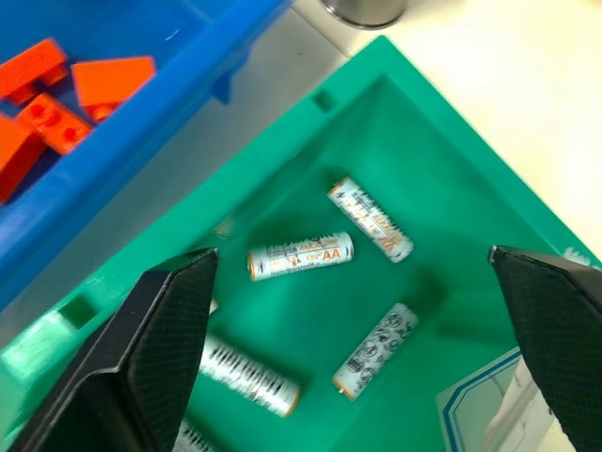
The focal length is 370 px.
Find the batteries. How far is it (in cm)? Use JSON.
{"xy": [302, 256], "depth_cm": 18.9}
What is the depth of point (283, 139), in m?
0.121
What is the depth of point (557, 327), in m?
0.073
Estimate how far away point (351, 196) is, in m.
0.195
